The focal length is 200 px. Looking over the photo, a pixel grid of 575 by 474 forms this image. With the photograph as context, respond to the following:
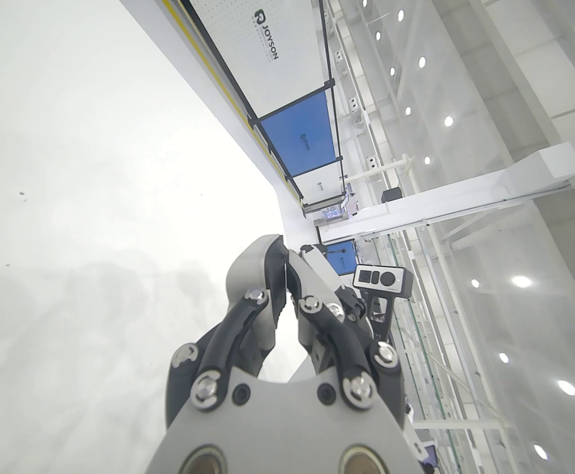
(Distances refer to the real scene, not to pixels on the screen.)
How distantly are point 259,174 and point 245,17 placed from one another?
49.78 inches

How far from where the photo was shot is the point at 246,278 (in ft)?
0.331

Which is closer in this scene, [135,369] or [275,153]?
[135,369]

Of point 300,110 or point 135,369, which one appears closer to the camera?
point 135,369

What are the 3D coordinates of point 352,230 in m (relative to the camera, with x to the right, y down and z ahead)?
(1.196, -0.115, 3.235)

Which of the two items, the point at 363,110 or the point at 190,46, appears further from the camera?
the point at 363,110

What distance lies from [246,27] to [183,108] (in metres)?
1.423

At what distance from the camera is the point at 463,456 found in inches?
142.25

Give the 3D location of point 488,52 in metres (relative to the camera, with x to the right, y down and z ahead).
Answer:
(2.543, -2.252, 2.422)

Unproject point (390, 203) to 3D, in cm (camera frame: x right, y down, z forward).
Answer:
(165.7, -51.8, 296.1)

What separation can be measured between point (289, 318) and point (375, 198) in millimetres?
4136

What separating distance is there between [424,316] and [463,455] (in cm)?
237.4

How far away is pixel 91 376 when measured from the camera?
15.1cm

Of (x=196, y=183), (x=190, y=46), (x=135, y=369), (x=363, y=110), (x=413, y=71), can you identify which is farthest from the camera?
(x=363, y=110)

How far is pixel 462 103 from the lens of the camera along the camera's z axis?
9.166 ft

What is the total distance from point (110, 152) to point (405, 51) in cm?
529.0

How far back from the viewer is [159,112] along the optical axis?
0.886ft

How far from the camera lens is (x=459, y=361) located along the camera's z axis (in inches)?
148.08

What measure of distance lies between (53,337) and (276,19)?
176.5 centimetres

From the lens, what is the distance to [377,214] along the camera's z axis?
120.38 inches

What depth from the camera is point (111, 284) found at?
0.176 meters

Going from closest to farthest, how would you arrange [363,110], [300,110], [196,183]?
[196,183] < [300,110] < [363,110]

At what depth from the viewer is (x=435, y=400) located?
13.382 feet
